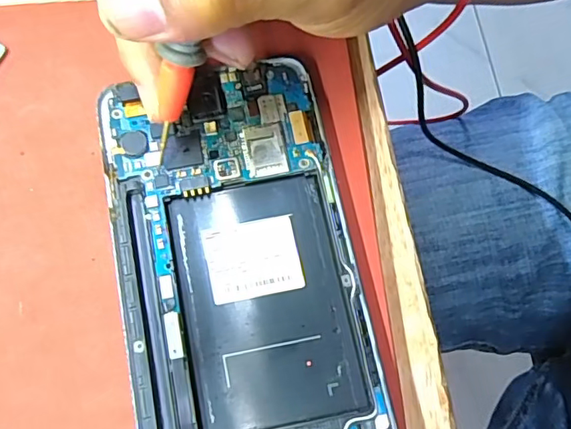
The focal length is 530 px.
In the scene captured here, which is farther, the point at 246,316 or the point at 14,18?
the point at 14,18

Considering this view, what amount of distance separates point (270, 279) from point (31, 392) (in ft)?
0.276

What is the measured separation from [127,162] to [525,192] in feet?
0.837

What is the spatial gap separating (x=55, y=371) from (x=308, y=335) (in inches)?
3.23

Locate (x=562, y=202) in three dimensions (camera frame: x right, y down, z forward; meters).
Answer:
(0.174, -0.007, 0.340)

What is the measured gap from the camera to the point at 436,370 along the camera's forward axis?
0.177m

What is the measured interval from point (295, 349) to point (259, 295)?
0.021 metres

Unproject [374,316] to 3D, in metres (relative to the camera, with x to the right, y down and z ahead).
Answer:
(0.029, 0.033, 0.171)

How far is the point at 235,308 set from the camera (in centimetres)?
17.2

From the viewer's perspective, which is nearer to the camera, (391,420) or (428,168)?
(391,420)

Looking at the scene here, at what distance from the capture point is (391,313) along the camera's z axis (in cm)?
18.3

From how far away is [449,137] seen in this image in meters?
0.357

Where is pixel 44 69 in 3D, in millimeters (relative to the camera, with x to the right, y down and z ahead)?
(-91, -54, 201)

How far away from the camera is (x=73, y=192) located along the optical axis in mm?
185

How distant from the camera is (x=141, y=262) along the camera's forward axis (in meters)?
0.173

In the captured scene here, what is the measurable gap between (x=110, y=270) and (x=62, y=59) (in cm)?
8.6

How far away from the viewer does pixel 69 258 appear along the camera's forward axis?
0.177 m

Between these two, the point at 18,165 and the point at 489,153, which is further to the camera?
the point at 489,153

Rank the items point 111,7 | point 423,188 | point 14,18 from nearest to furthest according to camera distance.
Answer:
1. point 111,7
2. point 14,18
3. point 423,188

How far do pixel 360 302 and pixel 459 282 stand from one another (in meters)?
0.190

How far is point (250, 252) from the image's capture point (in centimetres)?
17.8

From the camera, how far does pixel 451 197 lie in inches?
13.10

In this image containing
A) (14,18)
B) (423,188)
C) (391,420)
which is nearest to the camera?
(391,420)
